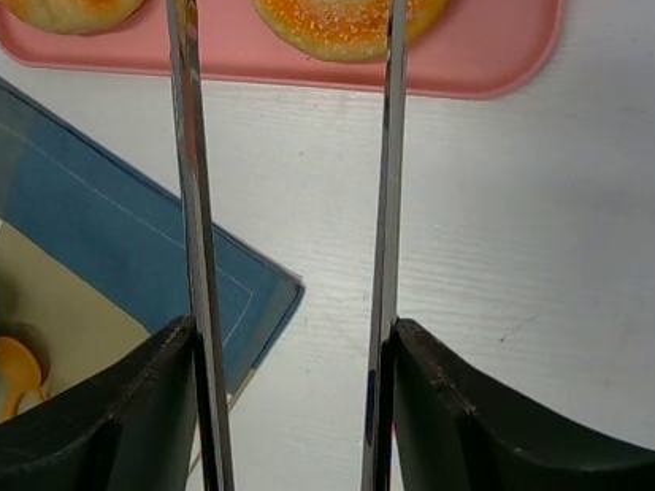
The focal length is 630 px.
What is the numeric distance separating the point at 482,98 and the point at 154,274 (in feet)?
0.67

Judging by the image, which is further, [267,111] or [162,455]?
[267,111]

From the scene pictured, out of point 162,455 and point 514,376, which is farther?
point 514,376

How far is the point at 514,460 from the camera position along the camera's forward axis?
6.2 cm

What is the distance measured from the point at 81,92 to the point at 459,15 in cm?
21.1

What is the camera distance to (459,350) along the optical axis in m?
0.32

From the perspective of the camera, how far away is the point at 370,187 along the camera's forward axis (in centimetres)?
31.3

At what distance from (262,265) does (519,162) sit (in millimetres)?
140

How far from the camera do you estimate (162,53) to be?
32.4 cm

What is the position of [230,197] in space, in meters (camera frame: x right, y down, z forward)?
(-0.052, -0.026, 0.336)

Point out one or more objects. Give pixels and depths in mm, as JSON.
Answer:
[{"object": "pink tray", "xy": [489, 48], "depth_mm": 281}]

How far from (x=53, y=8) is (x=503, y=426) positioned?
11.97 inches

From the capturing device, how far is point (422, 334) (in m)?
0.13

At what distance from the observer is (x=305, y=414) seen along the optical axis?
35.3cm

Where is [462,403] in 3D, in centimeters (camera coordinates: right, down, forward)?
(1.9, 2.2, 8.9)

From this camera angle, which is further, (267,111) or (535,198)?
(267,111)

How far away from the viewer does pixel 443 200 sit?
0.999 ft

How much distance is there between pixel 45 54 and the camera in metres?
0.34
